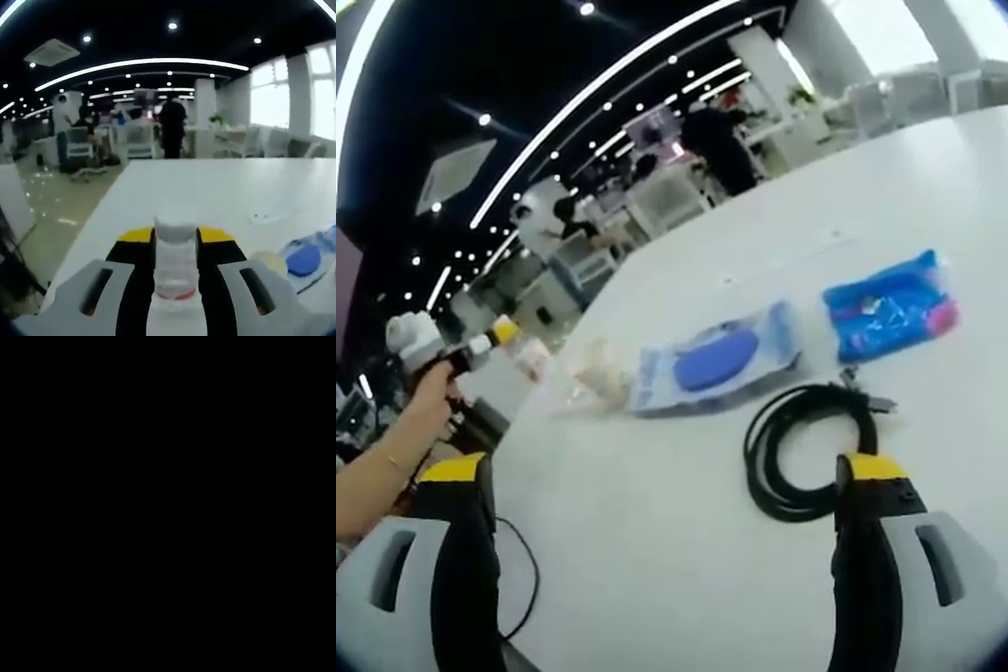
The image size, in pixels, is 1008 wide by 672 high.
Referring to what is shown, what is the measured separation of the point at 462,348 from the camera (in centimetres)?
30.2

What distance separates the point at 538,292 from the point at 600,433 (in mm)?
5048

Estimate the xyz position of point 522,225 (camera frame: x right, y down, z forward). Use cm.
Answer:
(-189.8, -140.2, 327.2)

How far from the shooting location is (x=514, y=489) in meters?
0.384

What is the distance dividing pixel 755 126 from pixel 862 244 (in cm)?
539.6

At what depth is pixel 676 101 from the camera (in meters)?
4.281

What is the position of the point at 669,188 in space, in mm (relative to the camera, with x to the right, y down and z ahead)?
(-11, -1258, 2316)

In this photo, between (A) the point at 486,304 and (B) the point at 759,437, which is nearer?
(B) the point at 759,437

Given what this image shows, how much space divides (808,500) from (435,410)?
1.281 ft

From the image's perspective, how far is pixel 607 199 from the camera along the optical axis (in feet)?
10.763

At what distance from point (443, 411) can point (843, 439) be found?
419 mm

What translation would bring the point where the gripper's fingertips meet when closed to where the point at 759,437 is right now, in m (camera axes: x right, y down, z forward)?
(0.065, 0.031, 0.098)

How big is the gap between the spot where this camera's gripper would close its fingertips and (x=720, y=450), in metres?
0.140

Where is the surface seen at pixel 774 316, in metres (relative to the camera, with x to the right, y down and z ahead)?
(0.113, -0.020, 0.313)

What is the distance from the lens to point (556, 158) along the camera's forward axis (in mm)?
4602

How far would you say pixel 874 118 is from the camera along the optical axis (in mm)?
1373

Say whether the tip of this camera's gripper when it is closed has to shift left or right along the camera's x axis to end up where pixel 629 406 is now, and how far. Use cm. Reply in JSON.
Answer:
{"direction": "left", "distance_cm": 6.0}

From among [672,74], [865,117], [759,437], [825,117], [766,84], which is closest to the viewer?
[759,437]

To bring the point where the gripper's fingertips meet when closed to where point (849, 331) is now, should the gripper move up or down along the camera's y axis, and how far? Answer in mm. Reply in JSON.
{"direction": "up", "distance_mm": 56}

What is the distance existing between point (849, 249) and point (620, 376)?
362 millimetres

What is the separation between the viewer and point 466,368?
12.21 inches

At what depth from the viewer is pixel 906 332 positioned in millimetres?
200

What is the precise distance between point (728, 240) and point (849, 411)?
20.85 inches

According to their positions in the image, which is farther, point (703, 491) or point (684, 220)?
point (684, 220)

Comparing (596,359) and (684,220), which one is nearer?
(596,359)

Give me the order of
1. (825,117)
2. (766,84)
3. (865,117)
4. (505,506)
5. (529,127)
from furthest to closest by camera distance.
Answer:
(766,84) → (529,127) → (825,117) → (865,117) → (505,506)

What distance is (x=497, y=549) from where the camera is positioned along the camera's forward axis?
11.28 inches
